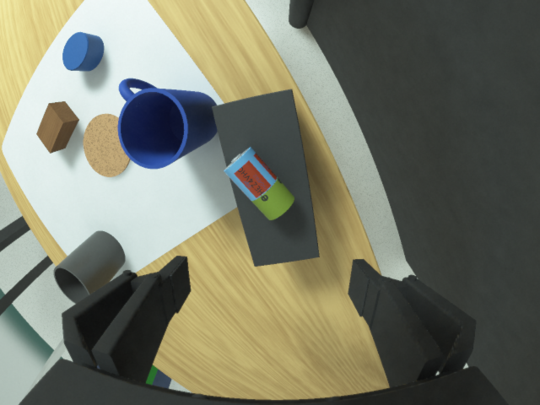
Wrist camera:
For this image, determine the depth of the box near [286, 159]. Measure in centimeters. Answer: 18.7 centimeters
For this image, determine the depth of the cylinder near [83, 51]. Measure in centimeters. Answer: 20.1 centimeters
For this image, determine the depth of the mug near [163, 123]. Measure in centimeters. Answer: 24.9 centimeters
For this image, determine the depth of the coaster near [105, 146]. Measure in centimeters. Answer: 27.8 centimeters
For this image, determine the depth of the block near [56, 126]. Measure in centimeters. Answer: 23.7 centimeters
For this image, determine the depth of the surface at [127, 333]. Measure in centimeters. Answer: 6.6 centimeters
